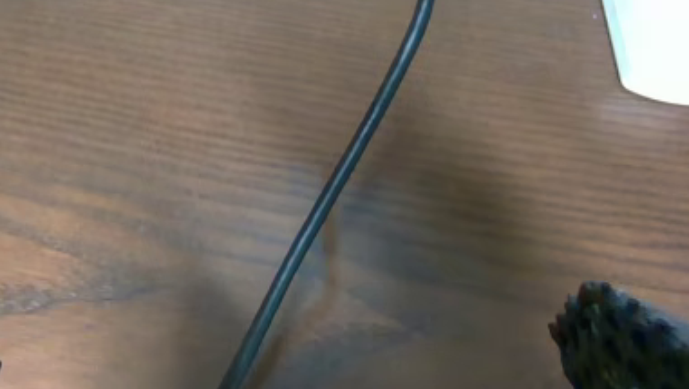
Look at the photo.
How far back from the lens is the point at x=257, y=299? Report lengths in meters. 0.194 m
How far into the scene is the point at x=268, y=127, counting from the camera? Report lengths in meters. 0.224 m
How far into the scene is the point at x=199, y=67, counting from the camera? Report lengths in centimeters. 23.0 cm
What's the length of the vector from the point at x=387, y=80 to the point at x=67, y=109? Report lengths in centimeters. 12.6 cm
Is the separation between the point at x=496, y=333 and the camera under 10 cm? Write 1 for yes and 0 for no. 0
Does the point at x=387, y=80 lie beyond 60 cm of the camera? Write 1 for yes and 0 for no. 0
